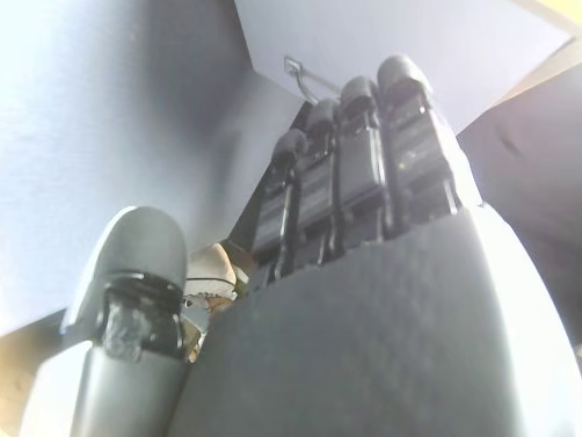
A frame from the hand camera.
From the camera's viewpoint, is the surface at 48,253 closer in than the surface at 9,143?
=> No.
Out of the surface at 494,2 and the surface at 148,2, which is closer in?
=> The surface at 494,2.
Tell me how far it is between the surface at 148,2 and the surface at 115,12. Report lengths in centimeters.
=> 3.2 cm.
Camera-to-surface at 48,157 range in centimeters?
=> 28.3 cm.
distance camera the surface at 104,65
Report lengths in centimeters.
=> 27.9 cm.
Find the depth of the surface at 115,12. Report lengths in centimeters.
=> 25.8 cm.
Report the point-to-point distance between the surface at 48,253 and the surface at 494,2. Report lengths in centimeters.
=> 38.4 cm.
